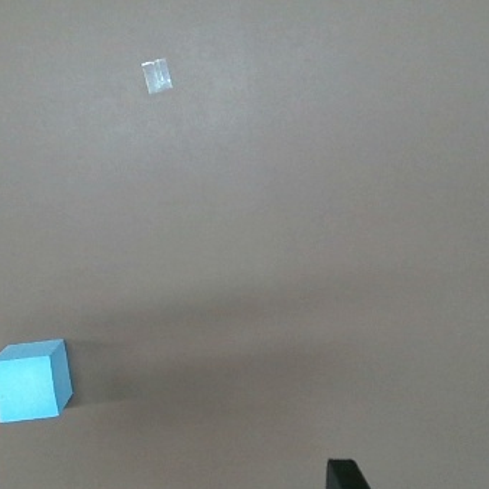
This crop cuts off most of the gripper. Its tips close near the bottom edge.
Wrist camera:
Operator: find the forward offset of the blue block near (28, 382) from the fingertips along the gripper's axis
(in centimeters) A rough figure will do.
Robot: 36 centimeters
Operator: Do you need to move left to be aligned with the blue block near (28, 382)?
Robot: Yes
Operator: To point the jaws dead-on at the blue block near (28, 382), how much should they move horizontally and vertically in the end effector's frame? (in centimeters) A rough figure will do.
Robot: 15 centimeters left and 9 centimeters down
